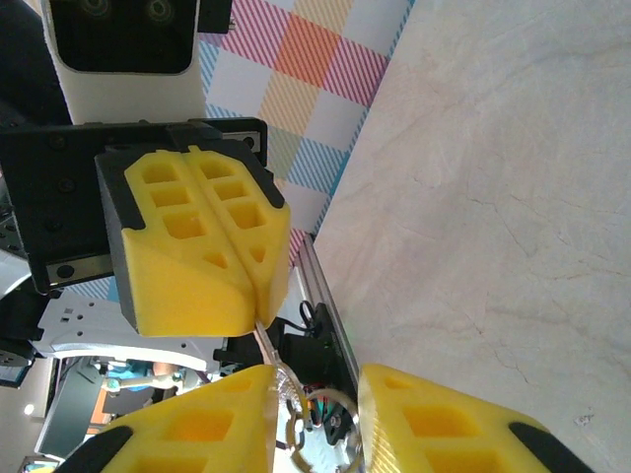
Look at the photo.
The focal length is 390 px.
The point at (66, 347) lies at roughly 408 mm from the camera.
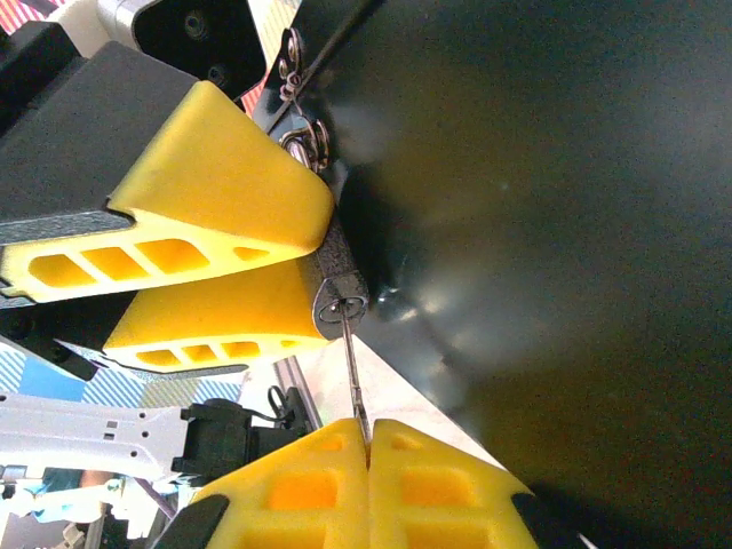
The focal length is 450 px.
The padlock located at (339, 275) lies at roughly 90 mm from the camera.
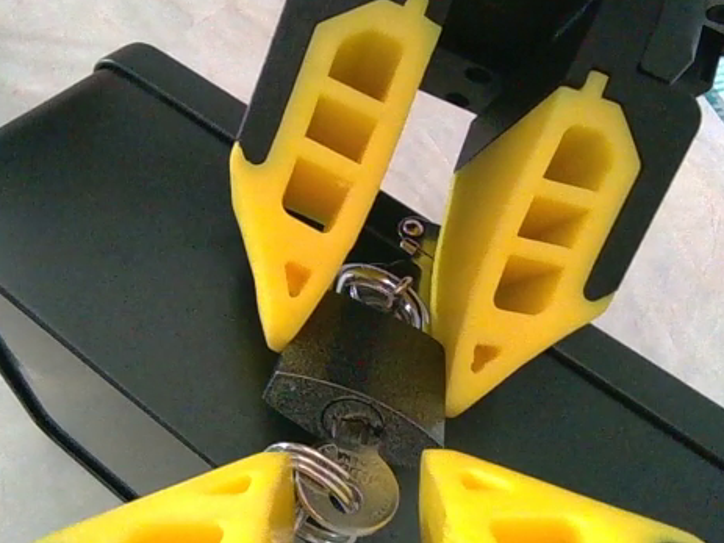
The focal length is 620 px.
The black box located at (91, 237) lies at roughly 148 mm from the camera.
